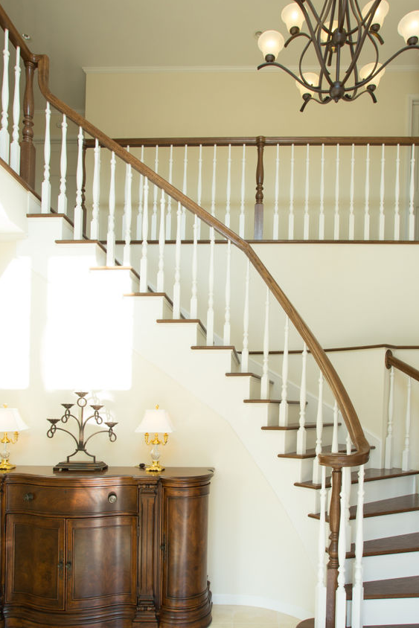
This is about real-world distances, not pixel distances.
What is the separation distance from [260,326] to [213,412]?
1530 millimetres

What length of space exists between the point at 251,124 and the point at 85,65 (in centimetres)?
209

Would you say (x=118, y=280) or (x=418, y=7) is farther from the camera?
(x=418, y=7)

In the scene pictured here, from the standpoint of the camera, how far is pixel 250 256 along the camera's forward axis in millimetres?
3925

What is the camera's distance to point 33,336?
4.05m

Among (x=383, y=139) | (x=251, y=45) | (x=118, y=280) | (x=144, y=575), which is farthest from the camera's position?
(x=251, y=45)

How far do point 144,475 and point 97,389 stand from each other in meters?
0.82

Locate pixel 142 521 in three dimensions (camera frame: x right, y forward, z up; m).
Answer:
(-0.41, 3.39, -1.28)

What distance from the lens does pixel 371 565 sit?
321cm

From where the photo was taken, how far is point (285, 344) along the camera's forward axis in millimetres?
3692

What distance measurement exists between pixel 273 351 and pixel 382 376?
0.95 meters

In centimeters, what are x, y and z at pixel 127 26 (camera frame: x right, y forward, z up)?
(-87, 617, 305)

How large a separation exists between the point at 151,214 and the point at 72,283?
214 cm

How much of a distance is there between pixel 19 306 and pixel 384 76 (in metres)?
4.99

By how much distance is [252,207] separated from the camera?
6479mm

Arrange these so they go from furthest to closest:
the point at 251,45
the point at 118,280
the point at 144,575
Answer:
1. the point at 251,45
2. the point at 118,280
3. the point at 144,575

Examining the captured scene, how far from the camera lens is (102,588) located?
333 cm

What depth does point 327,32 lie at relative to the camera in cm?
322

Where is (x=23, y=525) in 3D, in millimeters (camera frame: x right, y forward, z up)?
(-1146, 3411, -1304)

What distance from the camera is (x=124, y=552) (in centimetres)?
338

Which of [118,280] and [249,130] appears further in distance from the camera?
[249,130]

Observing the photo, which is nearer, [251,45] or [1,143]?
[1,143]

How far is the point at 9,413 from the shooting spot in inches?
141
